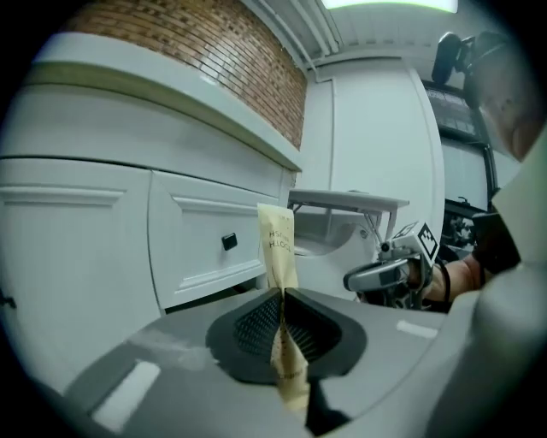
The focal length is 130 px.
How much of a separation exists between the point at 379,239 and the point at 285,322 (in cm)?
76.3

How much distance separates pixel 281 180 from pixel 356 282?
308 mm

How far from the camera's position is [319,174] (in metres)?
1.18

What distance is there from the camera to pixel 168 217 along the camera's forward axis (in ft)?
0.53

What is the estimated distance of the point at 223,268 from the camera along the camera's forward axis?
25.9cm

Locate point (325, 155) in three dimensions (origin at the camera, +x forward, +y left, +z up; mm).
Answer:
(1142, -484, 643)

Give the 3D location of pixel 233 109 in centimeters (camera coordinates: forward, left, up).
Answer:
(16.7, 6.9, 18.3)

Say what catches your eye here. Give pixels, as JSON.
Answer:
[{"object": "tube", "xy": [278, 244]}]

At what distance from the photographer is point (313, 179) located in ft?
3.97

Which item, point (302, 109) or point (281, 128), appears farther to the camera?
point (302, 109)

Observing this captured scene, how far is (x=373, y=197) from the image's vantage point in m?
0.46

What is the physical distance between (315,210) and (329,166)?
444 mm

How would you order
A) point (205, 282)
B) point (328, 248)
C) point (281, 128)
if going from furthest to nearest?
point (281, 128)
point (328, 248)
point (205, 282)

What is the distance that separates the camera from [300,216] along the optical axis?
4.046 feet

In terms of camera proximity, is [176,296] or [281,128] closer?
[176,296]

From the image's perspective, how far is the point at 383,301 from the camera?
0.556 feet

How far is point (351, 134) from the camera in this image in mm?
999
